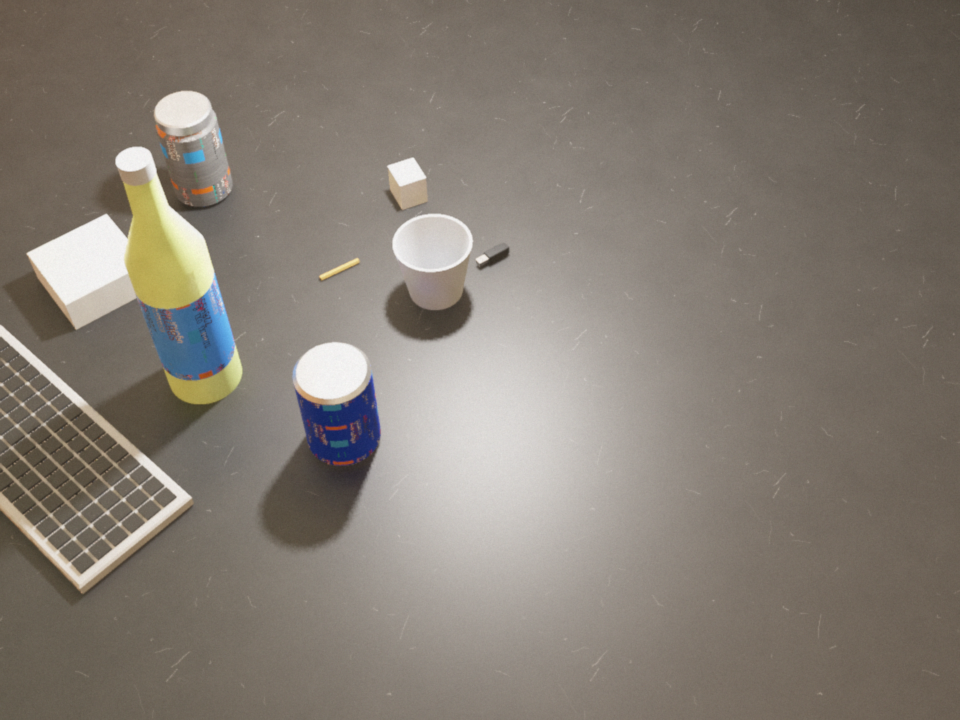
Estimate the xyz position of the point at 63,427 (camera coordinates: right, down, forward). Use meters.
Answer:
(-0.420, 0.068, 1.178)

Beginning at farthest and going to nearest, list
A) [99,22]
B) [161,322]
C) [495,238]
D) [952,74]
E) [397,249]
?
1. [99,22]
2. [952,74]
3. [495,238]
4. [397,249]
5. [161,322]

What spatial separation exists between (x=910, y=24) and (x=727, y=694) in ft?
3.326

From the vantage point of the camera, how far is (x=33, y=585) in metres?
1.083

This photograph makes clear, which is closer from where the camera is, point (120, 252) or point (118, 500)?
point (118, 500)

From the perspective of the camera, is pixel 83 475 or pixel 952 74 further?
pixel 952 74

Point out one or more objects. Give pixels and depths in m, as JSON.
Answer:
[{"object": "jar", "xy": [193, 148], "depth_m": 1.318}, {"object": "box", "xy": [85, 271], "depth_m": 1.274}]

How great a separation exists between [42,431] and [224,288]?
0.256 metres

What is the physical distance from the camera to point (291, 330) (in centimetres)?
127.0

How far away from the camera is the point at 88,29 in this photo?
162.0 cm

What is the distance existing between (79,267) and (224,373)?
8.97 inches

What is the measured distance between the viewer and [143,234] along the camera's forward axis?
104.4cm

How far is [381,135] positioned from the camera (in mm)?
1467

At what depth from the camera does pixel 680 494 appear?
1.130m

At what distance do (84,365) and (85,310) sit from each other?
64 mm

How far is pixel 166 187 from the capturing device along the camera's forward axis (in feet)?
4.647

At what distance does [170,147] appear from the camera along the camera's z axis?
4.326 ft

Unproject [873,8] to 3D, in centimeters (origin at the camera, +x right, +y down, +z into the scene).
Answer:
(54.2, -48.4, 161.0)
